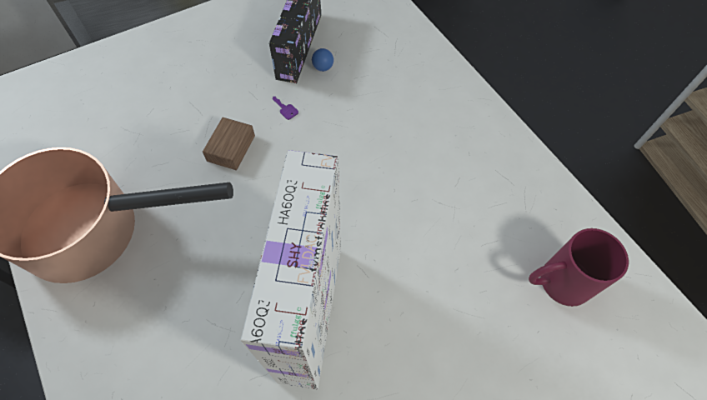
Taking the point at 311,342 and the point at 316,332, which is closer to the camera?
the point at 311,342

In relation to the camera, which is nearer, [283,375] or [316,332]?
[316,332]

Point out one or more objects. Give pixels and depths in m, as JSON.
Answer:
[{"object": "box", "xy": [293, 37], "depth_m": 0.804}, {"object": "pot", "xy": [68, 207], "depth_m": 0.744}, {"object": "block", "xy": [228, 143], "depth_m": 0.773}, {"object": "mug", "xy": [591, 259], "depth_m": 0.686}]

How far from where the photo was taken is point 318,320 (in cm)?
50.8

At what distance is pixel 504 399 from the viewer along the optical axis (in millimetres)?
627

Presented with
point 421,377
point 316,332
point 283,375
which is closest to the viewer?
point 316,332

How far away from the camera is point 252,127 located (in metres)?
0.793

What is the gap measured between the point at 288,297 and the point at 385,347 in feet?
0.902

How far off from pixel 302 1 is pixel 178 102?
0.908ft

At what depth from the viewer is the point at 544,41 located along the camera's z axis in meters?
2.018

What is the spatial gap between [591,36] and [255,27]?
1.648 metres

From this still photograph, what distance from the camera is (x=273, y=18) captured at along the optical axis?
0.951 metres

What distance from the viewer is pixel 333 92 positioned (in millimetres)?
864

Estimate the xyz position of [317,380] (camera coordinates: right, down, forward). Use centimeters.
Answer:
(-4.4, 22.1, 59.7)

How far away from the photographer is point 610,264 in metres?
0.650

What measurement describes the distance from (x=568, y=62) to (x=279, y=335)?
192.5cm

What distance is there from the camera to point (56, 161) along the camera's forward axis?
0.708m

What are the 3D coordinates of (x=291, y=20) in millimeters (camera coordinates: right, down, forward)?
(-105, -303, 824)
